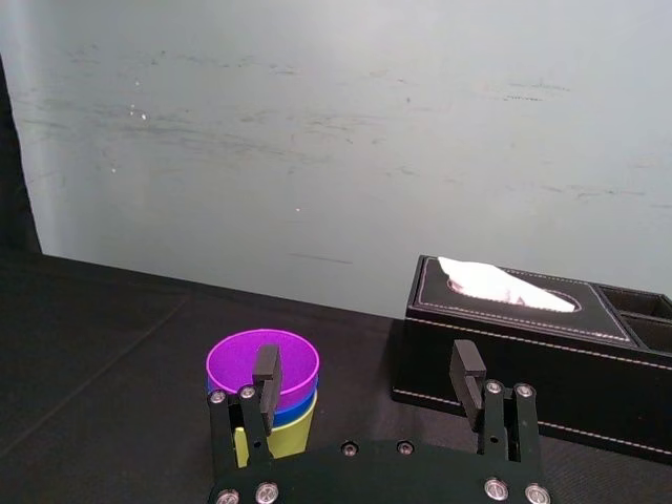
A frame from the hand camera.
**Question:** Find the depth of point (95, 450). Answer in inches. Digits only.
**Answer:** 11.6

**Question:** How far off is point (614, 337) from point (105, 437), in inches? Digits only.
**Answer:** 15.3

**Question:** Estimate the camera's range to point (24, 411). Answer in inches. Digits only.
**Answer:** 12.7

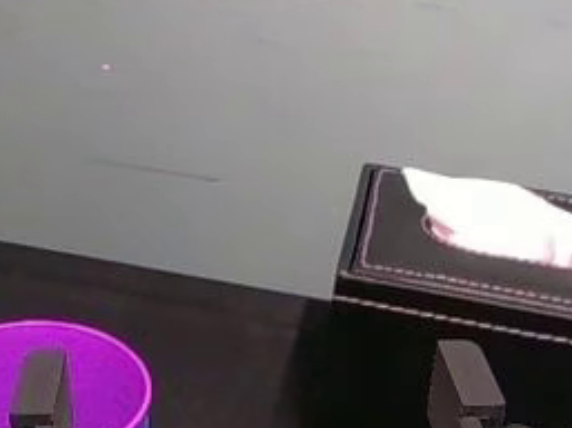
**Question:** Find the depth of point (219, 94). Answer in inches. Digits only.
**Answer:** 29.1

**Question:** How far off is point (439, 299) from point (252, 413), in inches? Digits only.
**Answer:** 4.7

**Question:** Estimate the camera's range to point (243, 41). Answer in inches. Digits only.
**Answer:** 28.2

